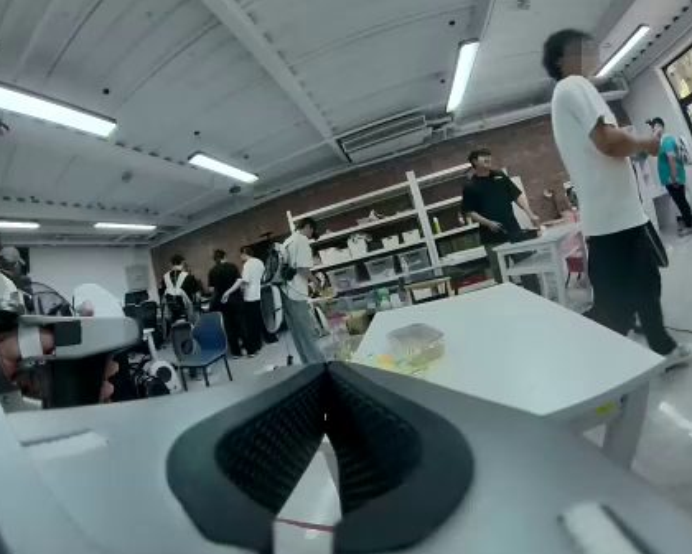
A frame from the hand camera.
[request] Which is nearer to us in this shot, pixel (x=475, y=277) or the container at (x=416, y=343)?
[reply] Pretty sure it's the container at (x=416, y=343).
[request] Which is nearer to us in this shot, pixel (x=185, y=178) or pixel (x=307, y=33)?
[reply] Pretty sure it's pixel (x=307, y=33).
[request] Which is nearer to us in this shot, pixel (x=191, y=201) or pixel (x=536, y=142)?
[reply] Pretty sure it's pixel (x=536, y=142).
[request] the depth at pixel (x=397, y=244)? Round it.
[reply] Somewhere near 3.6 metres.
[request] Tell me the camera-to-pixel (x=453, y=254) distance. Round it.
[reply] Somewhere near 3.4 metres.
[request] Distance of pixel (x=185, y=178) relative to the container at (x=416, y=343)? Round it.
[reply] I'd say 3.9 metres.
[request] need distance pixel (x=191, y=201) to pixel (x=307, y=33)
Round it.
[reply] About 3.9 metres, straight-line.
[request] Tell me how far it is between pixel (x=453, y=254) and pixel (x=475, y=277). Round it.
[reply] Roughly 0.5 metres.
